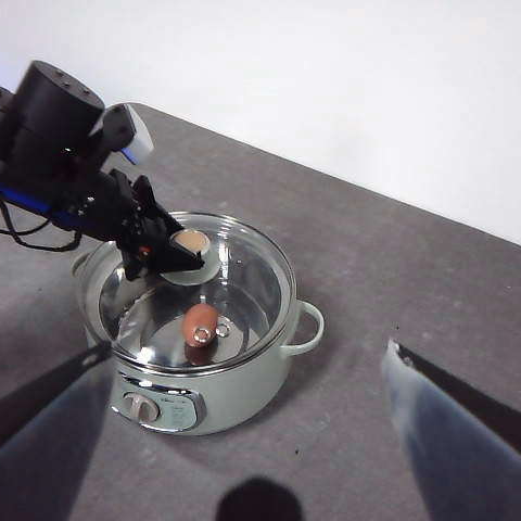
[request] Does the pot at (221,402) have to be shifted right or left in the frame to come in line with the gripper?
(A) right
(B) left
[reply] (A) right
[request] If the gripper travels 700 mm the way it's pointing, do its fingertips pass the point level with the pot at (221,402)?
(A) Yes
(B) No
[reply] (A) Yes
[request] the spot where the pot at (221,402) is: what camera-relative move (left/right, up/down, forward/back) gets the brown egg at (201,322) there?
(A) left 28 mm, down 73 mm, back 62 mm
(B) right 28 mm, down 73 mm, back 62 mm
(C) left 28 mm, up 73 mm, back 62 mm
(D) right 28 mm, up 73 mm, back 62 mm
[reply] (B) right 28 mm, down 73 mm, back 62 mm
